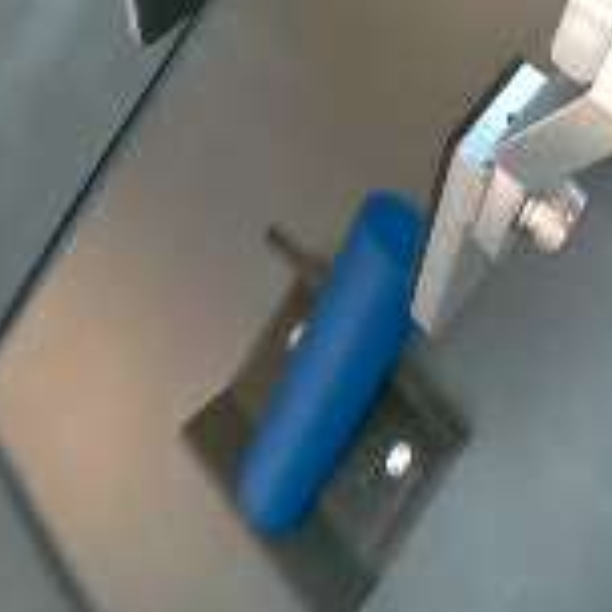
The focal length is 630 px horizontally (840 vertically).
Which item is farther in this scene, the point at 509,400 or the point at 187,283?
the point at 187,283

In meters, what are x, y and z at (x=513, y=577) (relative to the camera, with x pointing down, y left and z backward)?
(0.105, -0.107, -0.340)

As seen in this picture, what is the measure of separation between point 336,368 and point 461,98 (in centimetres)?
16.4

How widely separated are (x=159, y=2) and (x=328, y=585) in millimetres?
254

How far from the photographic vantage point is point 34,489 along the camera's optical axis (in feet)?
1.391

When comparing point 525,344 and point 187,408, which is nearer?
point 525,344

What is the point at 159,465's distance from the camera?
15.76 inches

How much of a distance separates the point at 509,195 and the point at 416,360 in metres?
0.254

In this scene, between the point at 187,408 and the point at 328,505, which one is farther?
the point at 187,408

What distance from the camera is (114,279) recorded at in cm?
42.2

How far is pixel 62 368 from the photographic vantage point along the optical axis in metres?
0.427

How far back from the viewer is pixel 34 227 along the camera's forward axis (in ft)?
1.399

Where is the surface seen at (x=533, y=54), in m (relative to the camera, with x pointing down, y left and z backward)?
(-0.108, -0.129, -0.362)

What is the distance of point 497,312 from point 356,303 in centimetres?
12.7

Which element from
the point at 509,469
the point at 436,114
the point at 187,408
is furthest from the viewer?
the point at 187,408

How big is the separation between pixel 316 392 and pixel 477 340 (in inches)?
4.49

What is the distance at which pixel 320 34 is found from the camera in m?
0.397

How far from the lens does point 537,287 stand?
349mm

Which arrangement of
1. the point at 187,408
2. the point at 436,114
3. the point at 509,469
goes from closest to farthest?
1. the point at 509,469
2. the point at 436,114
3. the point at 187,408

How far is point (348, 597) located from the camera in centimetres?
33.9

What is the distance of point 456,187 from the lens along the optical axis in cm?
11.9

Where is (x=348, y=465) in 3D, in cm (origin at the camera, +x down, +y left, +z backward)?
(6.7, -2.3, -36.1)
